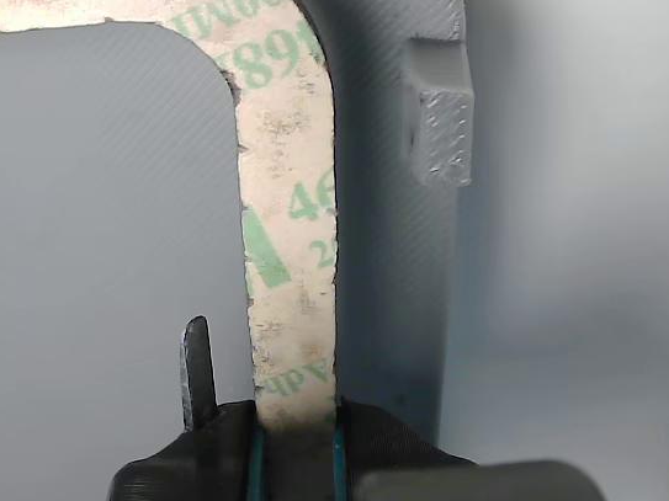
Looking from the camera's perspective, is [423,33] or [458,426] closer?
[423,33]

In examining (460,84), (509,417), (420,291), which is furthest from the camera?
(509,417)

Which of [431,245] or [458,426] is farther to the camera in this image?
[458,426]

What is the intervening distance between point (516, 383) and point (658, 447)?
0.162 feet

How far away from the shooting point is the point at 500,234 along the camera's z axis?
181mm

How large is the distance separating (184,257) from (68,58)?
39 mm

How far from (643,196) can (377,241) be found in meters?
0.074

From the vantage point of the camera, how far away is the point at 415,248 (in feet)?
0.433

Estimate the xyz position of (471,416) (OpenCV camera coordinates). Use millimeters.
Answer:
(34, 42, 208)

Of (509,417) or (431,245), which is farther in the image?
(509,417)

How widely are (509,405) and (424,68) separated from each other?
0.123 m

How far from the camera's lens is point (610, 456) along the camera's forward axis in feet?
0.696

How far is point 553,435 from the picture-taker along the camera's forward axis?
21.0cm

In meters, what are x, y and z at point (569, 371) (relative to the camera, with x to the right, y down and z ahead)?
(0.057, 0.029, 0.199)

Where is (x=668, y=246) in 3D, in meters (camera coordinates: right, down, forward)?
(0.075, -0.001, 0.179)

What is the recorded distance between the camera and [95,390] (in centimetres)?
15.8

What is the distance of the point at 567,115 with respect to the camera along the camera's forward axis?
0.166m

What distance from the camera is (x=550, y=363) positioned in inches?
7.79

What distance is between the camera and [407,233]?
5.16 inches

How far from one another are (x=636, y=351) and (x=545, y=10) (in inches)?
3.46

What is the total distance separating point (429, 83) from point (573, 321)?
109mm

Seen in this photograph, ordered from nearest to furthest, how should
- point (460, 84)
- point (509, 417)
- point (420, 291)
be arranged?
point (460, 84), point (420, 291), point (509, 417)

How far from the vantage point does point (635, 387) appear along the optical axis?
0.200m
